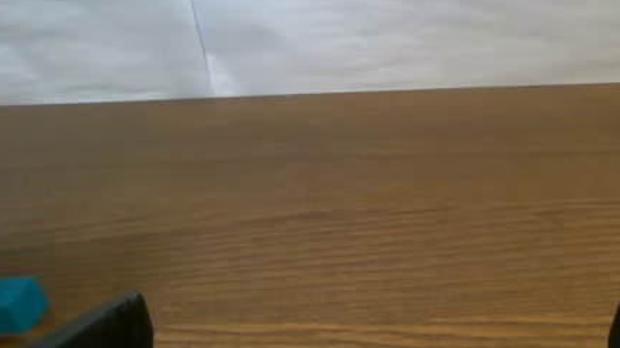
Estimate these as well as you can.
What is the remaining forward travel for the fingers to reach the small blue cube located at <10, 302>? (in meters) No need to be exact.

About 0.15 m, forward only.

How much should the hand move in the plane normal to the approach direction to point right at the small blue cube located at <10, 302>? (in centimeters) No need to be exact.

Move the gripper 24 cm left and 15 cm down.

